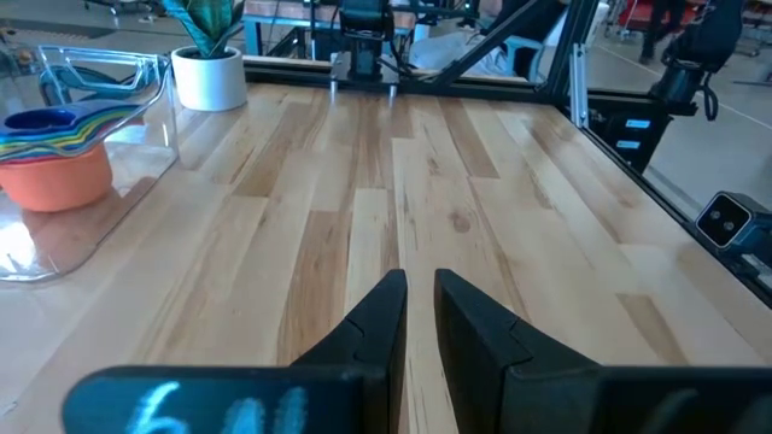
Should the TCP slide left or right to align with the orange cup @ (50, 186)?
left
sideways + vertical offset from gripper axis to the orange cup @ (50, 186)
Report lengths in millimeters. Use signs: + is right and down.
(-306, 31)
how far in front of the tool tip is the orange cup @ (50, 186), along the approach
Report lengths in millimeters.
228
